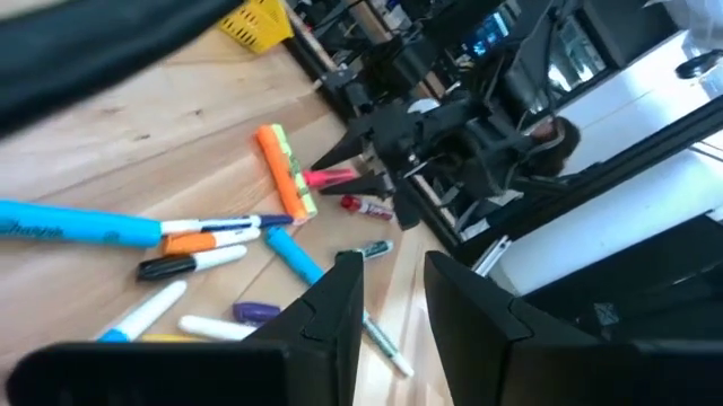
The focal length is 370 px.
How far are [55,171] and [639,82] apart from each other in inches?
171.33

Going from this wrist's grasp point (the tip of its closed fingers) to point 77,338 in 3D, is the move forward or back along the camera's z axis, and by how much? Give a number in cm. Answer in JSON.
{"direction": "forward", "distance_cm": 6.9}

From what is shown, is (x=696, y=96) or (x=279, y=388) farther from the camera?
(x=696, y=96)

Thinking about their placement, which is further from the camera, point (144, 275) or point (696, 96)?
point (696, 96)

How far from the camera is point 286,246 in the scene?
322 millimetres

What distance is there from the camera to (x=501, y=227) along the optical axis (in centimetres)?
66.9

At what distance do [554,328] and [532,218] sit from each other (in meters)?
0.637

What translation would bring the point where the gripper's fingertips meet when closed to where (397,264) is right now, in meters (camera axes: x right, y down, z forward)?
(0.036, 0.061, 0.396)

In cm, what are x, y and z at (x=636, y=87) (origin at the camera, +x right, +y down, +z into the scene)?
(255.0, -111.4, 338.3)

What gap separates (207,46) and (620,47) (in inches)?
203.32

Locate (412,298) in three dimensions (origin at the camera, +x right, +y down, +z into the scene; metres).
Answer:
(0.065, 0.123, 0.487)

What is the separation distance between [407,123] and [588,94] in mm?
3883

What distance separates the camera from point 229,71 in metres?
0.436

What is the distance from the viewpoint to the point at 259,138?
39.9cm

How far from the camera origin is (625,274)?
2.523m

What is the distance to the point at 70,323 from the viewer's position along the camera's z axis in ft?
0.589

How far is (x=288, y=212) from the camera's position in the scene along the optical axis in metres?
0.368

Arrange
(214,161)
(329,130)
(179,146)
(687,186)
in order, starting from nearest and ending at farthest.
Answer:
(179,146), (214,161), (329,130), (687,186)

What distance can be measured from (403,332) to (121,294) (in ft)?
0.983

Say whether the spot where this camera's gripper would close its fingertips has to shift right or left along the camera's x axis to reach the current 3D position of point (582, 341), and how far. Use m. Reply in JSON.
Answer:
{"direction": "right", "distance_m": 0.026}

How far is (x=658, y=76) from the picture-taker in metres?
3.342

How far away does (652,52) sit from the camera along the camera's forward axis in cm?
399.3

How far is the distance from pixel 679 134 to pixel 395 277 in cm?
48.3

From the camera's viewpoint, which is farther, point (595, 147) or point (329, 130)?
point (595, 147)

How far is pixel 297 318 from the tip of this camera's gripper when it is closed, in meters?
0.049

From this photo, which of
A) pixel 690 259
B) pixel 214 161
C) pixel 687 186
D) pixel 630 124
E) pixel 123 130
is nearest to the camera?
pixel 123 130

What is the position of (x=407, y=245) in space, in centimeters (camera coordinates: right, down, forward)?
(6.7, 6.1, 57.0)
